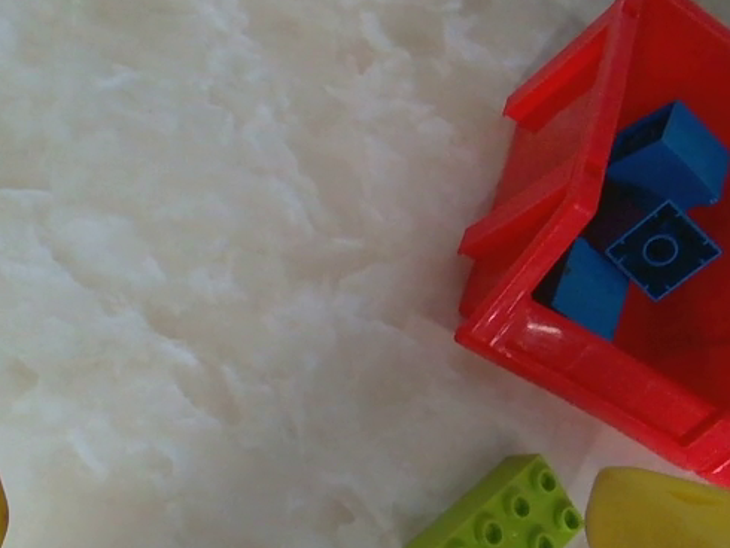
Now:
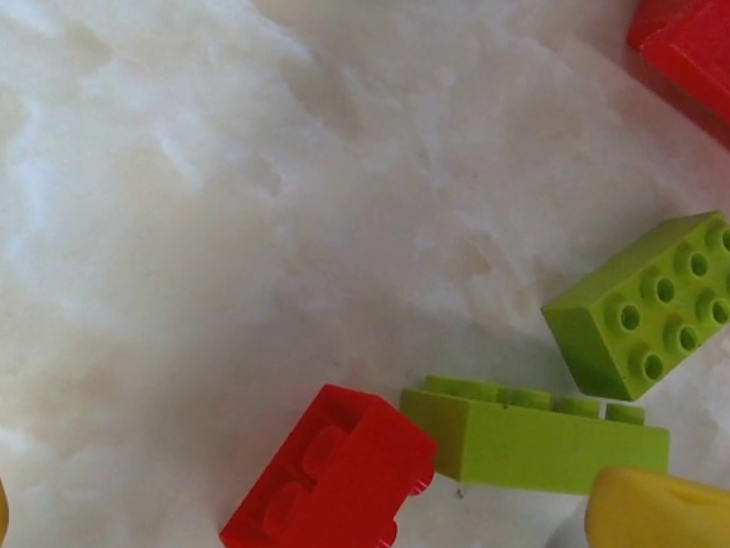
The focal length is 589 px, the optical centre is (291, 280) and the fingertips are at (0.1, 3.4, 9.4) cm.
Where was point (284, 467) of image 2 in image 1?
out of view
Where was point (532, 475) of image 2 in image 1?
out of view
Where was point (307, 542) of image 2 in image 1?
out of view
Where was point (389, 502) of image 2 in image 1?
out of view
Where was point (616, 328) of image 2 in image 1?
out of view
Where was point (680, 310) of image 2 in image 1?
[513, 547]
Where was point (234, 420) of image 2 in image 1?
out of view
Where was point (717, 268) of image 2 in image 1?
[539, 507]
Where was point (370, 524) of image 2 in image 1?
out of view
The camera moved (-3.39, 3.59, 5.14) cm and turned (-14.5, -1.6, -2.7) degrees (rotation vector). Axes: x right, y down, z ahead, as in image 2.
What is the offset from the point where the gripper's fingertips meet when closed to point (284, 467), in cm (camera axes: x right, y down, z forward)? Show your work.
Same point in image 1: out of view, so can't triangulate
Estimated depth ≈ 14.6 cm
Right of the camera = (x − centre x) × depth ÷ focal length = (284 − 291) × 14.6 ÷ 589 = -0.2 cm
Down from the camera = (y − centre y) × depth ÷ focal length = (467 − 280) × 14.6 ÷ 589 = 4.6 cm
Offset = (right, down, depth) − fingertips = (-0.2, 4.6, 14.6) − (0.1, 3.4, 9.4) = (-0.3, 1.2, 5.2) cm
Between the fingers? no
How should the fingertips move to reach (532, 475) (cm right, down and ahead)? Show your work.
Same point in image 1: out of view, so can't triangulate
Estimated depth ≈ 13.9 cm
Right of the camera = (x − centre x) × depth ÷ focal length = (532 − 291) × 13.9 ÷ 589 = 5.7 cm
Down from the camera = (y − centre y) × depth ÷ focal length = (475 − 280) × 13.9 ÷ 589 = 4.6 cm
Offset = (right, down, depth) − fingertips = (5.7, 4.6, 13.9) − (0.1, 3.4, 9.4) = (5.6, 1.2, 4.5) cm
Between the fingers? no
